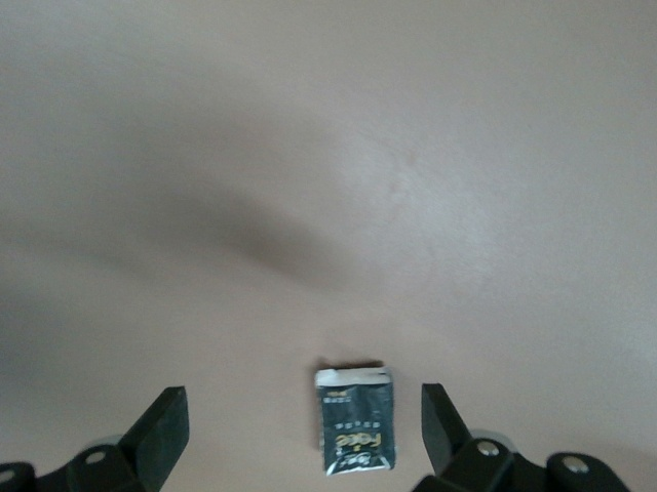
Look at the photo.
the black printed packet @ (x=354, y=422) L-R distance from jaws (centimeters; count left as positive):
-3
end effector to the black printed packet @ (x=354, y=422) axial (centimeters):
9
